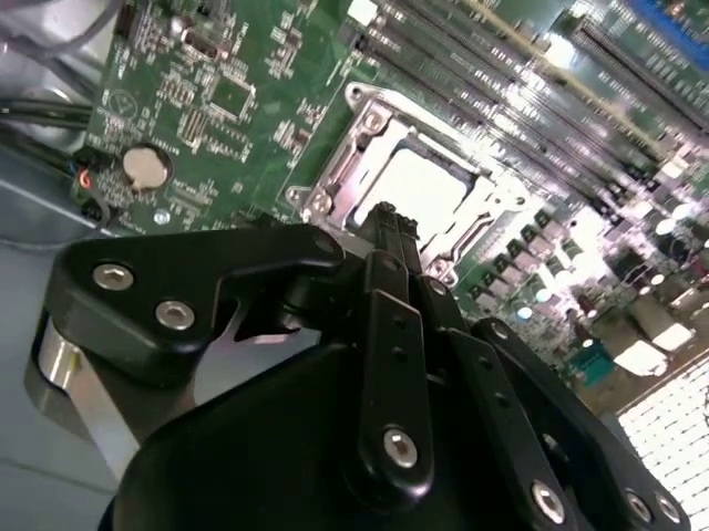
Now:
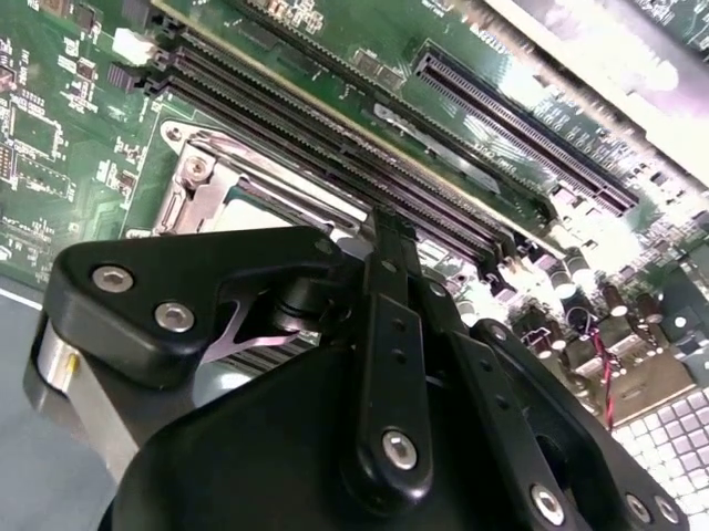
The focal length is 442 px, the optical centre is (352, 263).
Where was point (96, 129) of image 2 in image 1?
[286, 92]
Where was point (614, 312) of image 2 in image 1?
[706, 244]
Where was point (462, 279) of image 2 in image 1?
[574, 224]
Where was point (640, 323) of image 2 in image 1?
out of view
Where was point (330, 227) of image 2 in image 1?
[473, 176]
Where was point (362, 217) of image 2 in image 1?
[501, 166]
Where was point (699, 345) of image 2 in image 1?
out of view
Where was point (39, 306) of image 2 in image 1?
hidden
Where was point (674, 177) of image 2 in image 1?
out of view
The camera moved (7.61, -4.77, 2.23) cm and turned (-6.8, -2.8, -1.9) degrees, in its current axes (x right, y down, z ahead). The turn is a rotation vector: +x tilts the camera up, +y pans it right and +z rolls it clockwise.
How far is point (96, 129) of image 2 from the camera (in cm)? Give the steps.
Same point in image 1: (286, 92)
Lens distortion: small
Corrected for the turn = (286, 92) rotated by (6.8, 2.8, 1.9) degrees = (312, 28)
Disparity in x = 312 - 96 = 216 px
Pixels from centre = 312 - 352 = -40 px
Depth = (focal length * move right - pixels from centre * move ahead) / disparity = (442 * 7.61 - (-40) * 2.23) / 216 = (3363.62 - (-89.2)) / 216 = 3452.82 / 216 = 16.0 cm
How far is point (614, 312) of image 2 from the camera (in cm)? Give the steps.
Same point in image 1: (706, 244)
Lens distortion: small
Corrected for the turn = (706, 244) rotated by (6.8, 2.8, 1.9) degrees = (749, 202)
Disparity in x = 749 - 614 = 135 px
Pixels from centre = 749 - 352 = 397 px
Depth = (focal length * move right - pixels from centre * move ahead) / disparity = (442 * 7.61 - 397 * 2.23) / 135 = (3363.62 - 885.31) / 135 = 2478.31 / 135 = 18.4 cm
